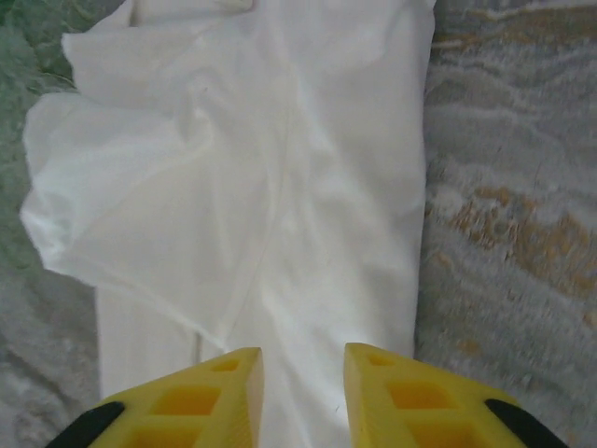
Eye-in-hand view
(1) Relative to the gripper, how far over to the left or right is the white cloth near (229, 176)? [meters]
Solution: left: 0.040
(2) Measured only along the gripper's pointing direction, how far away from the fingertips is the white cloth? [meters] Leave out the unit.
Solution: 0.124
(3) Vertically, in the gripper's view, how far is the white cloth from the jaws' center line? [meters]
Solution: up: 0.010
